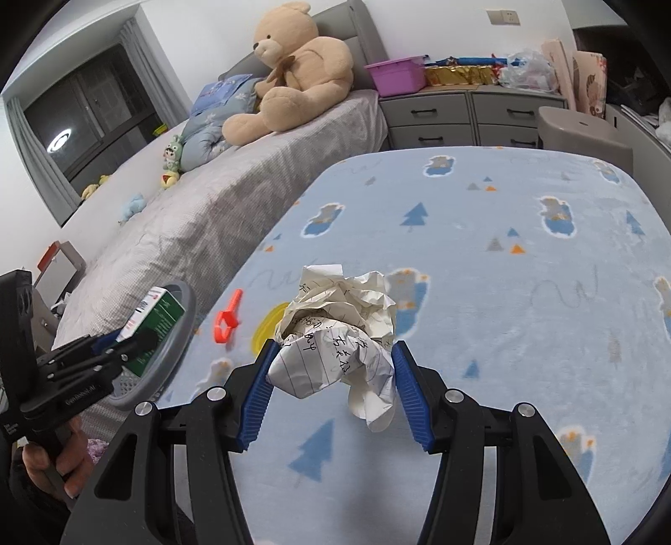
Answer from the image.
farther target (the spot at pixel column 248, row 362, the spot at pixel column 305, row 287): spot at pixel column 248, row 362
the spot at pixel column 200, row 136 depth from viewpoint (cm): 122.4
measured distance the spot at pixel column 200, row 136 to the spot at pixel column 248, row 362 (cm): 154.8
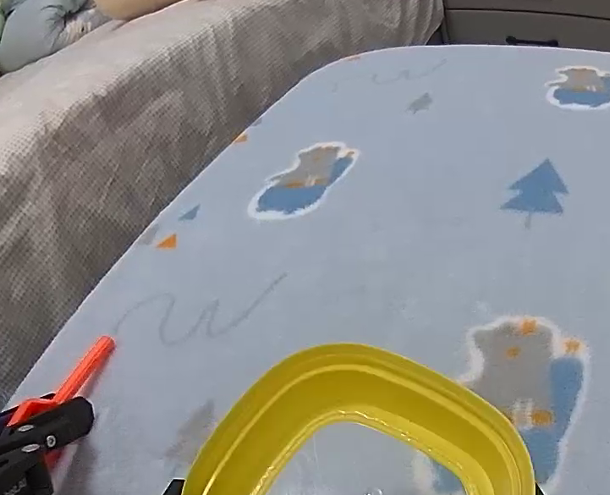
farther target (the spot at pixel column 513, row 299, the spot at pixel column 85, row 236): spot at pixel column 85, row 236
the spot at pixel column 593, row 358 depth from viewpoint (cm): 17.5
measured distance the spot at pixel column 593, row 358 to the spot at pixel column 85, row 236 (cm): 57.0
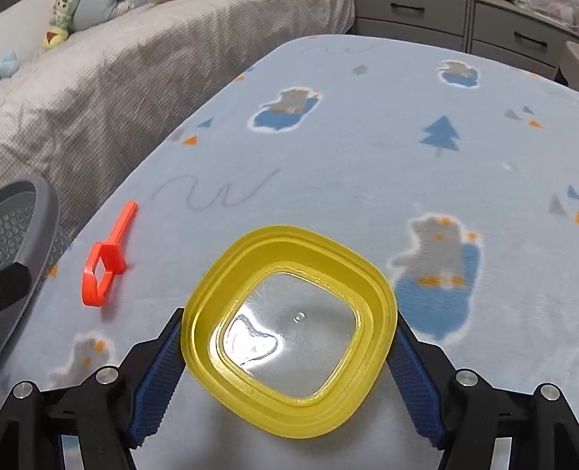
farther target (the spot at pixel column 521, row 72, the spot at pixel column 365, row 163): spot at pixel column 521, row 72
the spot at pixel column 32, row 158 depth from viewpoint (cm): 36.5
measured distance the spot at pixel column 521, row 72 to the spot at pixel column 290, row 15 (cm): 65.8
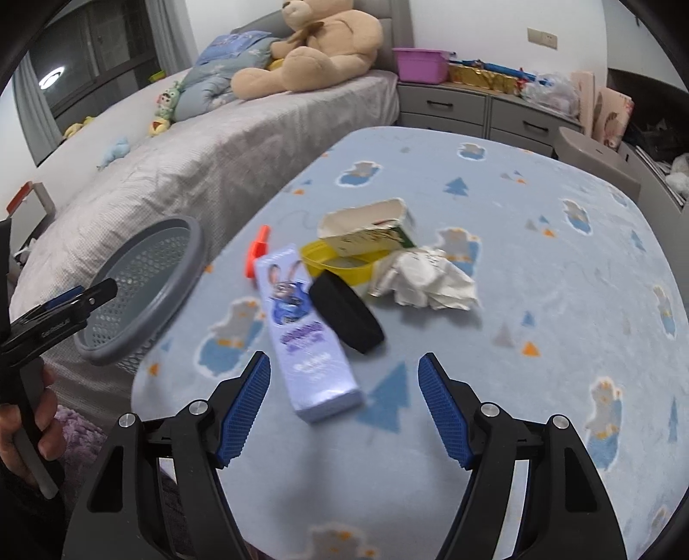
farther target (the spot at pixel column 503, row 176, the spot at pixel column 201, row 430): spot at pixel column 503, row 176
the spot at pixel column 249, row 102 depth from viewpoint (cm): 86.7
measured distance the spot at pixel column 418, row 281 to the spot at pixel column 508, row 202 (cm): 23.6
